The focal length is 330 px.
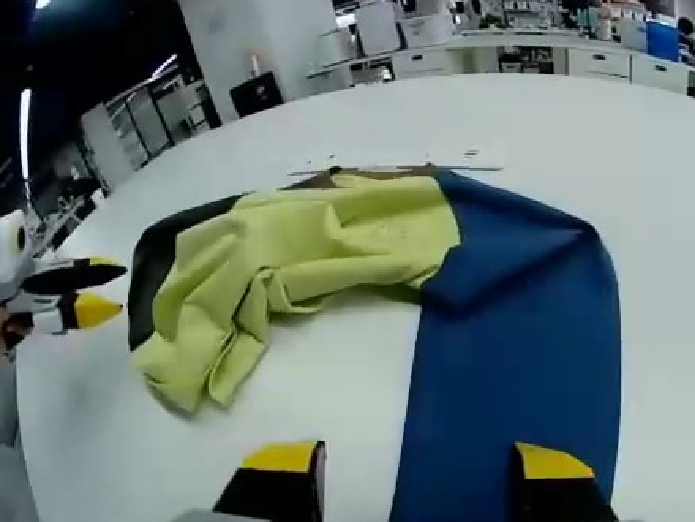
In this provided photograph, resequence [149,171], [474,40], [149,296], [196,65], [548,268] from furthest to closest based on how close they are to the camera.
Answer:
[196,65], [474,40], [149,171], [149,296], [548,268]

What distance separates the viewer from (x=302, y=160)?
0.507m

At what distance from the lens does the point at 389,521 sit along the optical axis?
11.2cm

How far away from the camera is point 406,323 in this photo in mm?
198

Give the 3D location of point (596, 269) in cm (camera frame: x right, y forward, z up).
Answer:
(15.8, 17.1, -0.2)

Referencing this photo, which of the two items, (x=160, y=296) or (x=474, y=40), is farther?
(x=474, y=40)

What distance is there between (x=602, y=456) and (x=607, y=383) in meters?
0.040

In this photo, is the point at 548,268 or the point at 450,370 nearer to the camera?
the point at 450,370

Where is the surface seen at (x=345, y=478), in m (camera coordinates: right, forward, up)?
(-0.005, 0.136, -0.103)

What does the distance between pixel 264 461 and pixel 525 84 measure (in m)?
0.788

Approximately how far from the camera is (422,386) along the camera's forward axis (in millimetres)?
158

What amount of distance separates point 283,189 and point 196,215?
0.121m

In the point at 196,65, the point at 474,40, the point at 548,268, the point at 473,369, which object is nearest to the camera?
the point at 473,369

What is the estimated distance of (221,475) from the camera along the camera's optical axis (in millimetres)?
154

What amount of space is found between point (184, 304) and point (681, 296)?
34.7 cm

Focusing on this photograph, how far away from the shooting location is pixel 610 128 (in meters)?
0.334

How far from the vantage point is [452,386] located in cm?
15.2

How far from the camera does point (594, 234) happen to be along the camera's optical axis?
0.185 m

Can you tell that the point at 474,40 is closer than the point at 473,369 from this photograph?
No

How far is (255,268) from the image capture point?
0.221 metres

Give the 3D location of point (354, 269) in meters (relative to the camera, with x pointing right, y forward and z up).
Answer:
(0.005, 0.217, -0.006)

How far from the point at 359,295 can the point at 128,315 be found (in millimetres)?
278

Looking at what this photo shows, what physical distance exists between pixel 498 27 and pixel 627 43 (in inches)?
116.01
